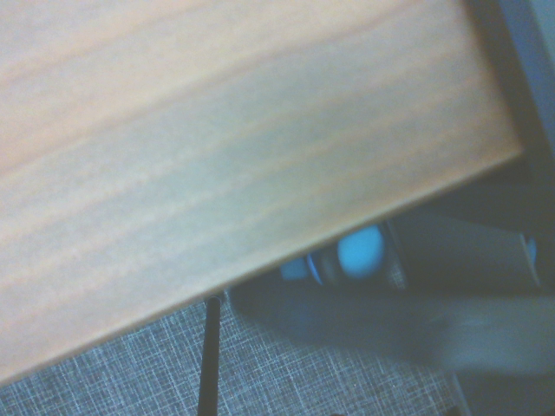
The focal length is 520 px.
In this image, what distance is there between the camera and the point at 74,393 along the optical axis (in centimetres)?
82.0

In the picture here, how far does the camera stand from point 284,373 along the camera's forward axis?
86.5 cm

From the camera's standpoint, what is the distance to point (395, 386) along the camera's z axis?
0.873 metres

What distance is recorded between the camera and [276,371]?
864mm

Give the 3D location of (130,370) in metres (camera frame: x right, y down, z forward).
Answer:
(-0.229, 0.259, 0.819)

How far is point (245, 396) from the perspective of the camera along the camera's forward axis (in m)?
0.868

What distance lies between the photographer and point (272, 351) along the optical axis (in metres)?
0.861

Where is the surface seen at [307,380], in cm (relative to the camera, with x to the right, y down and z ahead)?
(4.7, 29.0, 86.6)

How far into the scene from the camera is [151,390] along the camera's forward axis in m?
0.823

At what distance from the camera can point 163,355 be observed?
0.819 meters

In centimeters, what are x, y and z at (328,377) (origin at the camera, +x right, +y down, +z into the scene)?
(8.1, 28.6, 86.7)

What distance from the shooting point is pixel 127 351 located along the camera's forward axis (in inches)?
32.21
